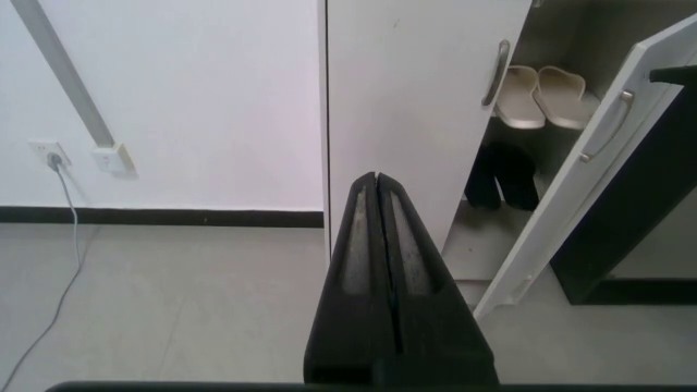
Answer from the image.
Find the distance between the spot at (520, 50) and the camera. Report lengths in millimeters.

726 millimeters

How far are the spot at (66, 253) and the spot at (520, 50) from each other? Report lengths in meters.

1.281 meters

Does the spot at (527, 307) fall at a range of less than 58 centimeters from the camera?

No

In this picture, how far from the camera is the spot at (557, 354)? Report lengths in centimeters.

87.4 centimeters

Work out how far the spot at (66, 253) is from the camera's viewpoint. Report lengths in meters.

1.024 meters

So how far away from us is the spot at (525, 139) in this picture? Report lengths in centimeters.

87.4 centimeters

